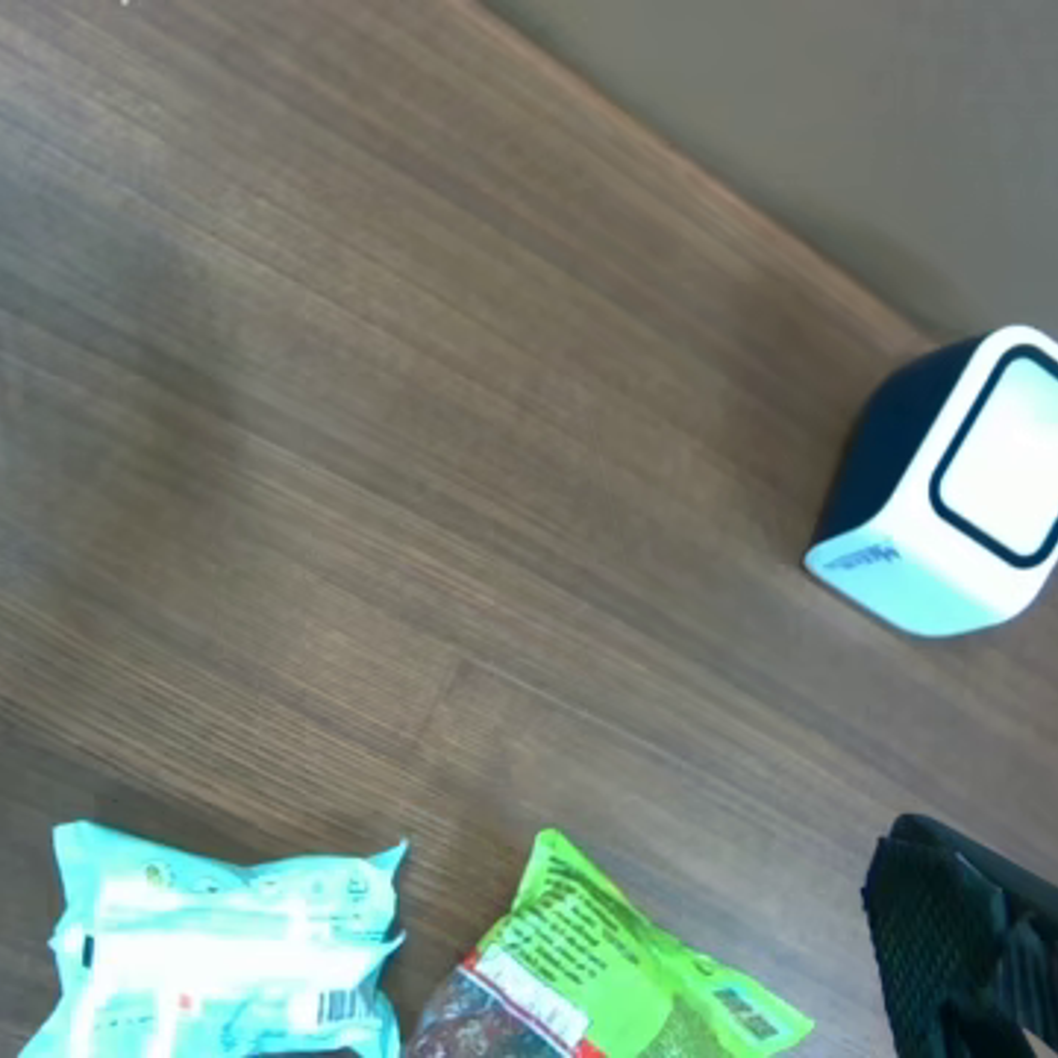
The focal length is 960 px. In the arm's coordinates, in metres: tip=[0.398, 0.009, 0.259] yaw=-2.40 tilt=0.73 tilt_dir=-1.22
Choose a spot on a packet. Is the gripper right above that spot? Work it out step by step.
Packet: pixel (218, 956)
Spot straight below the gripper: (161, 766)
Gap right in the image ≈ 0.018 m
Gap up in the image ≈ -0.060 m
Image right, in the arm's axes = (cos(yaw), sin(yaw)) = (cos(-2.40), sin(-2.40)) = (-0.737, -0.675)
Image up, in the arm's axes = (-sin(yaw), cos(yaw)) = (0.675, -0.737)
Move = gap right × image right + gap up × image up = 0.018 × (-0.737, -0.675) + (-0.060) × (0.675, -0.737) = (-0.054, 0.032) m
Target = tip + move = (0.398, 0.009) + (-0.054, 0.032) = (0.344, 0.041) m
Distance to move = √((-0.054)² + 0.032²) = 0.063 m
Lined up (within 0.02 m)? 0.063 ≥ 0.02, so no
